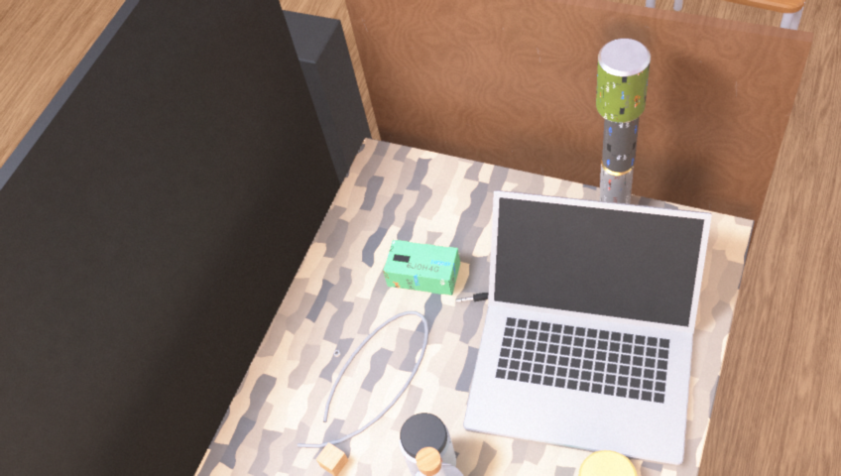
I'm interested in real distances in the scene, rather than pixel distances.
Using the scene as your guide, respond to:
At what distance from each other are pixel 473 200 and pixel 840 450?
4.076 ft

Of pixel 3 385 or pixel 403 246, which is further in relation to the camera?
pixel 403 246

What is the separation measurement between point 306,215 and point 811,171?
5.337ft

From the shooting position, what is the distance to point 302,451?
1.465 m

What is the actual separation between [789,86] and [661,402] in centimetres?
51.9

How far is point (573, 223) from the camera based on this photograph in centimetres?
145.9

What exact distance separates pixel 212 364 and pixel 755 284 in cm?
157.3

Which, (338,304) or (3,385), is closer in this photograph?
(3,385)

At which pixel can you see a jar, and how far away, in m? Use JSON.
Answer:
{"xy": [423, 436], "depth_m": 1.326}

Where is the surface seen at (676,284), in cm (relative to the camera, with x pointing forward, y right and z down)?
(145.4, 40.2, 7.2)

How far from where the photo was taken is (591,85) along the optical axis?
1566 millimetres

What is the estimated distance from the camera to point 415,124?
183.6cm

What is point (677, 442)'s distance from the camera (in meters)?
1.384

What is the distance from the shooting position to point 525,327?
59.92 inches

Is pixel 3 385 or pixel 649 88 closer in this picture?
pixel 3 385

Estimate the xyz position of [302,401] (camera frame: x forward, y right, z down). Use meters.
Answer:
(1.514, -0.192, 0.267)

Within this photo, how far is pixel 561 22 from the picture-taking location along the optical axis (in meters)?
1.472

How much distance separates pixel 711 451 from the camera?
2308mm
